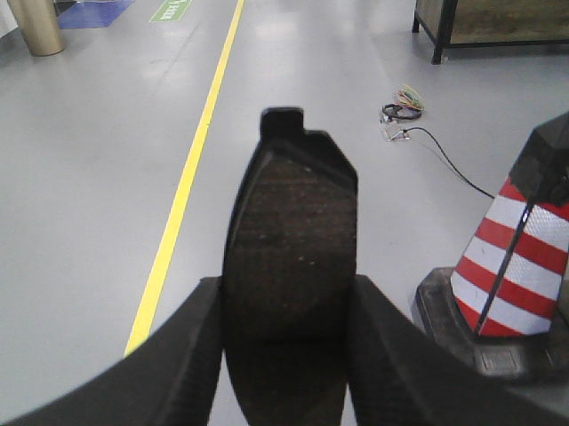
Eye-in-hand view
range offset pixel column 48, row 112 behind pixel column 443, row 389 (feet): 7.9
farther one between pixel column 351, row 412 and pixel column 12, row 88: pixel column 12, row 88
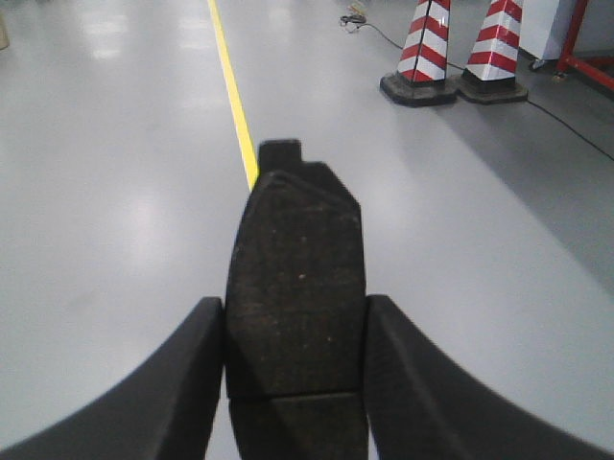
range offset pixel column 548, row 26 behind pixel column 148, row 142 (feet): 1.9
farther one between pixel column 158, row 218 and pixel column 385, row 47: pixel column 385, row 47
